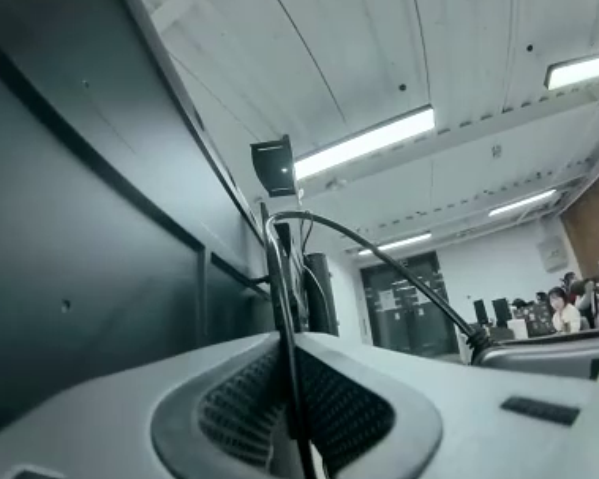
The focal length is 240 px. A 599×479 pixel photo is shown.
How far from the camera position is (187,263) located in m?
0.197

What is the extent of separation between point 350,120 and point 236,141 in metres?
0.981

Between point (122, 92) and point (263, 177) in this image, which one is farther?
point (263, 177)

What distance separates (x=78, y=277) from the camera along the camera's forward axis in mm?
85

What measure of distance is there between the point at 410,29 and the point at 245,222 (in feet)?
5.409

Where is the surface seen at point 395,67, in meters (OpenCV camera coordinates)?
(0.688, -1.186, 1.372)

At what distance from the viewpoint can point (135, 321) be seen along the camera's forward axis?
0.119m

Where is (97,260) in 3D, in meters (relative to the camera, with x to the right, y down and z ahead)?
(-0.102, 0.012, 0.099)

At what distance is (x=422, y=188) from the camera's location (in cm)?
302.3

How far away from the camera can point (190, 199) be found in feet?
0.748

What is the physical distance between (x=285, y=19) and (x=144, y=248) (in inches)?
60.65

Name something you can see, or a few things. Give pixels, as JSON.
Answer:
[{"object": "cable", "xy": [285, 318]}]

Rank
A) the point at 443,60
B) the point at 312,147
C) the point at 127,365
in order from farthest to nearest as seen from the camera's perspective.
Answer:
the point at 312,147, the point at 443,60, the point at 127,365

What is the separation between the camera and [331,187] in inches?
80.76

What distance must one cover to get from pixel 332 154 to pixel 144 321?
1.623 metres

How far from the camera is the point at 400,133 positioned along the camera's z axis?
143.5cm

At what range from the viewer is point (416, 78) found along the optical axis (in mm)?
1456

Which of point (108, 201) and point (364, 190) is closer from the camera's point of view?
point (108, 201)
